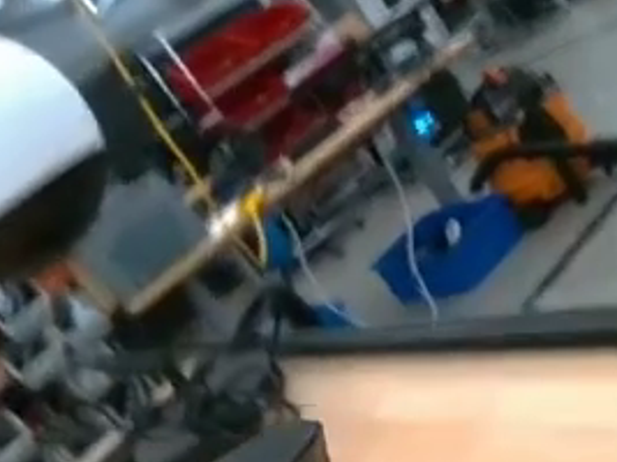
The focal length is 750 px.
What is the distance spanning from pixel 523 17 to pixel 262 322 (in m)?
5.122

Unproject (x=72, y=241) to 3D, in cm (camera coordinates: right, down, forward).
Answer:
(-18.9, 1.1, 65.2)

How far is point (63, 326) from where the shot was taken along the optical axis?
2.261 m

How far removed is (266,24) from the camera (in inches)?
157.85

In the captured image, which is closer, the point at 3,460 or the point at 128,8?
the point at 3,460

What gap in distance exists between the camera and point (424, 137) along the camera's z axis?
316.2cm

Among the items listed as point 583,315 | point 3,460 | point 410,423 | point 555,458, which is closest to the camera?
point 555,458

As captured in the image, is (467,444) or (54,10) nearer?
(467,444)

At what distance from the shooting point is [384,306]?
9.847 feet

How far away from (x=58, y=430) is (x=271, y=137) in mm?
1975

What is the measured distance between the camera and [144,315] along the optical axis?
7.854 ft

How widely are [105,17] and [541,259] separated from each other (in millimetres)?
3189

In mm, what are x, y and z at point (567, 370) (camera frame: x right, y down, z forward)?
(148, 79, 404)

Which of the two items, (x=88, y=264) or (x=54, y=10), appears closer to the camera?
(x=88, y=264)

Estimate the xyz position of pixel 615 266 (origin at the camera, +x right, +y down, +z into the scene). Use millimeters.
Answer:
(935, 104, 2156)

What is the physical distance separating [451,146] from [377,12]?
1.282 meters

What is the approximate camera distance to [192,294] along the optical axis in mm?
2545

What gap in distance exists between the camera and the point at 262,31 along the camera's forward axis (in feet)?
13.130

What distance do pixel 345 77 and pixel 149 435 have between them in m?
3.349

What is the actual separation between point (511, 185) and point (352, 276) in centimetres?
102.4

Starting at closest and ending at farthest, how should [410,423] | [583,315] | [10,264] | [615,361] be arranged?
1. [615,361]
2. [583,315]
3. [410,423]
4. [10,264]

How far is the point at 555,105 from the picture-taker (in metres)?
2.794

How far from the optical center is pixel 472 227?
273.1 centimetres
